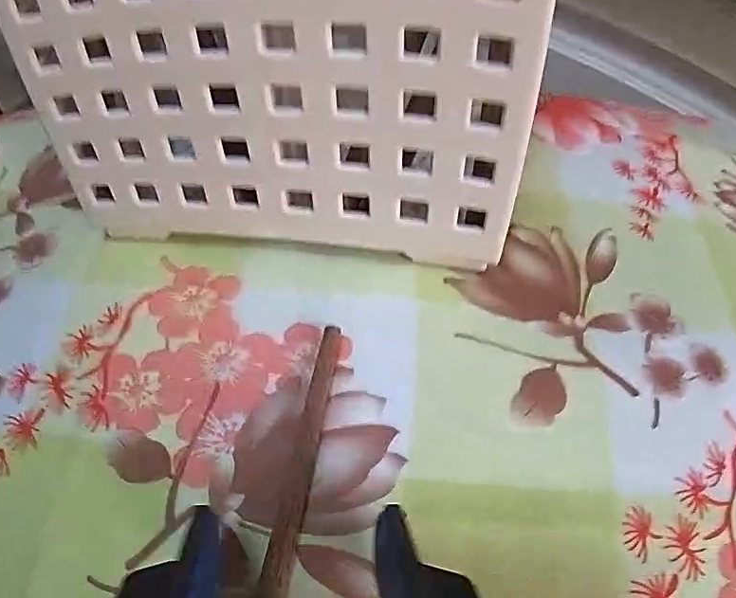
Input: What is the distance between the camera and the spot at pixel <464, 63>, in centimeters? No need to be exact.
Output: It's 13 cm away.
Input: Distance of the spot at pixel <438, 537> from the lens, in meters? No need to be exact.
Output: Close to 0.13 m.
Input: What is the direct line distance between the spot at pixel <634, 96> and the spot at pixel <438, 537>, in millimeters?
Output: The distance is about 386 mm.
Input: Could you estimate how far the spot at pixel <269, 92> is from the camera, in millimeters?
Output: It's roughly 142 mm from the lens.
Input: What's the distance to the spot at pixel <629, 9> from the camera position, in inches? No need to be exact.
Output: 14 in from the camera.
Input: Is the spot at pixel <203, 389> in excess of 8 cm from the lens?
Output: yes
